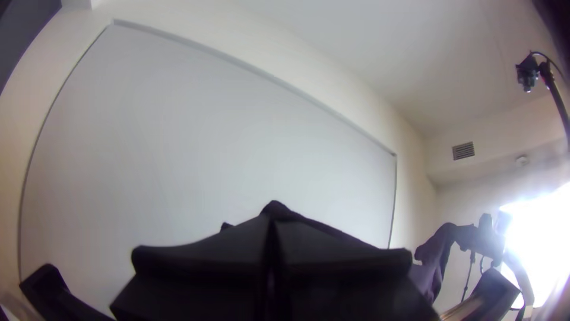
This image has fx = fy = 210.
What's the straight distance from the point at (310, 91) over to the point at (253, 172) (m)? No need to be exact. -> approx. 0.50m
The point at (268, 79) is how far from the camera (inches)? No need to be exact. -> approx. 33in
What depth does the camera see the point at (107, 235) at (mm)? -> approx. 475mm
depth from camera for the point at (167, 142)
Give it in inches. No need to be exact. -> approx. 25in
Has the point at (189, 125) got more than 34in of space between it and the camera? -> no
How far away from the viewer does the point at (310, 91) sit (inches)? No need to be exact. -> approx. 37in
